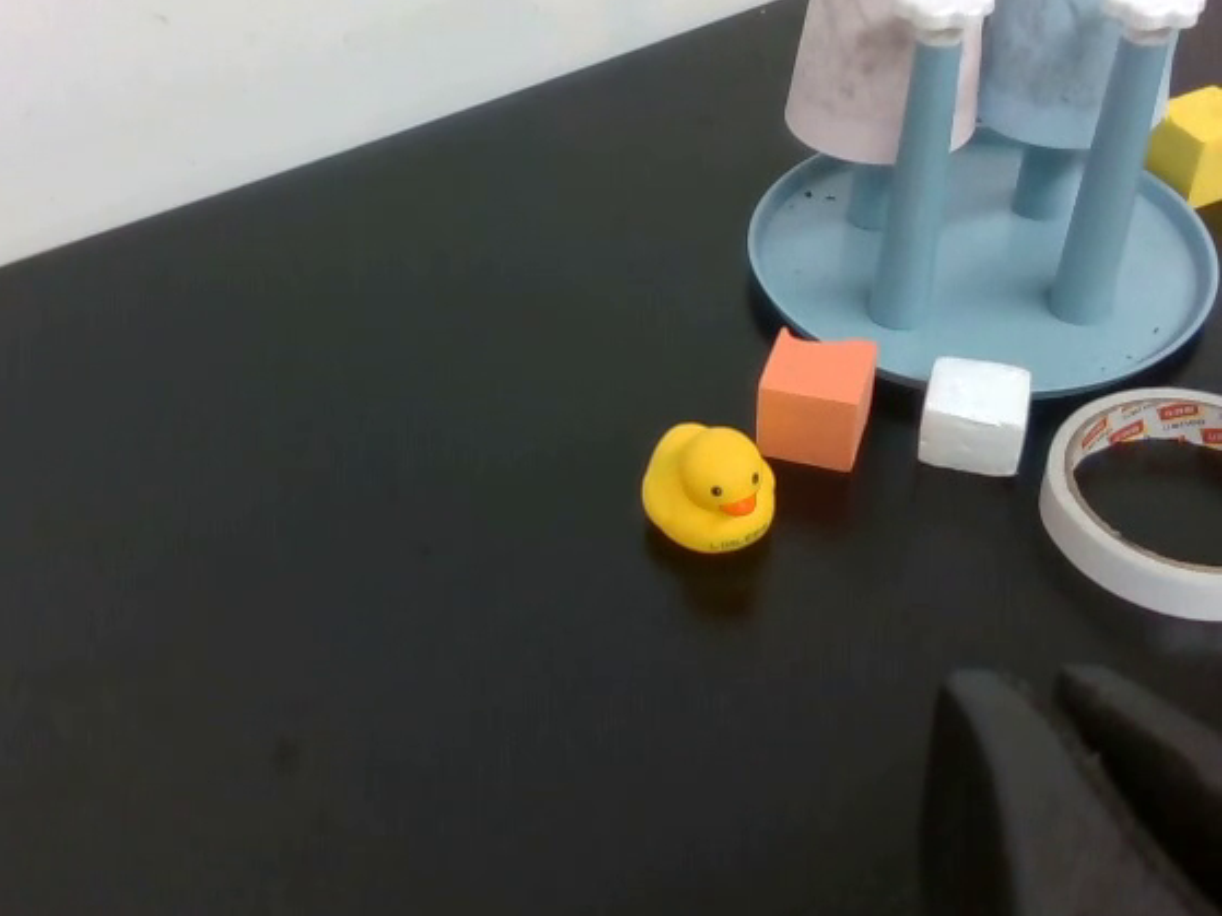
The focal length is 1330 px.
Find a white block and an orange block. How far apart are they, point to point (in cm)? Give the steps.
White block: pixel (976, 398), depth ~ 48.7 cm
Orange block: pixel (816, 383), depth ~ 48.9 cm
Difference across the image ~ 5.7 cm
Depth difference = 48.9 - 48.7 = 0.2 cm
Total distance = sqrt(difference across the image**2 + depth difference**2) = sqrt(5.7**2 + 0.2**2) = 5.7 cm
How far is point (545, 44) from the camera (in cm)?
75.8
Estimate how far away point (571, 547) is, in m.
0.47
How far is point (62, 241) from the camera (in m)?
0.66
